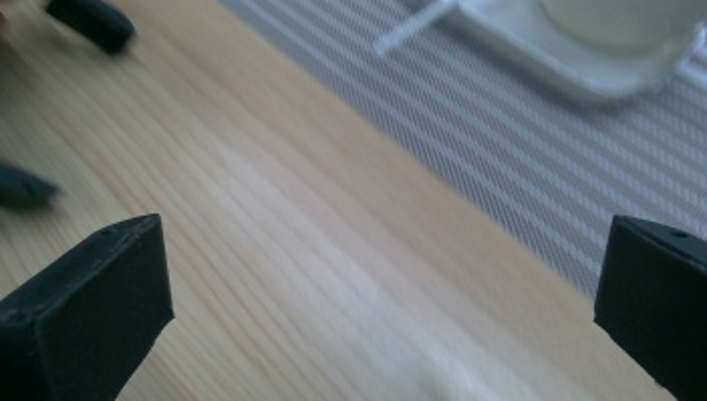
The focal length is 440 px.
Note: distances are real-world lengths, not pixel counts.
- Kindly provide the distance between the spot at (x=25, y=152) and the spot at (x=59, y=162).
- 18 millimetres
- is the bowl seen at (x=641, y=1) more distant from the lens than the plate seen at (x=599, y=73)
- No
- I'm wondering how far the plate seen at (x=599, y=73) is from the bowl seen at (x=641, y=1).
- 42 millimetres
